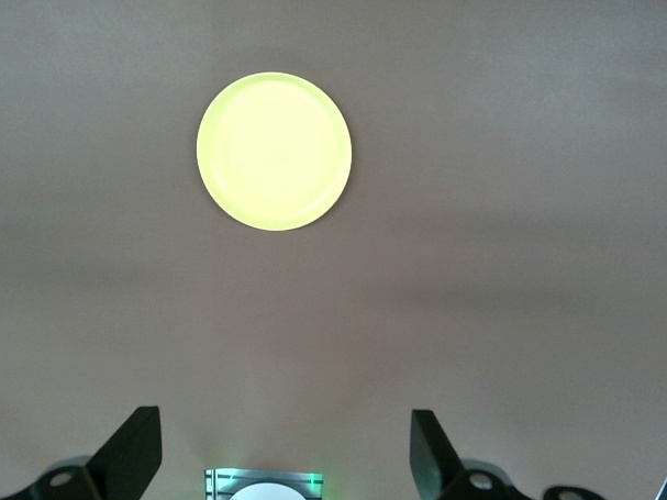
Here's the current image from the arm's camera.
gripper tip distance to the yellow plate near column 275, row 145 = 41.1 cm
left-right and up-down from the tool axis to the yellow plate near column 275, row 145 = left by 3.8 cm / up by 16.3 cm
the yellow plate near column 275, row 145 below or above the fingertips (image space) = above
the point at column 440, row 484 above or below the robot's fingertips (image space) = below
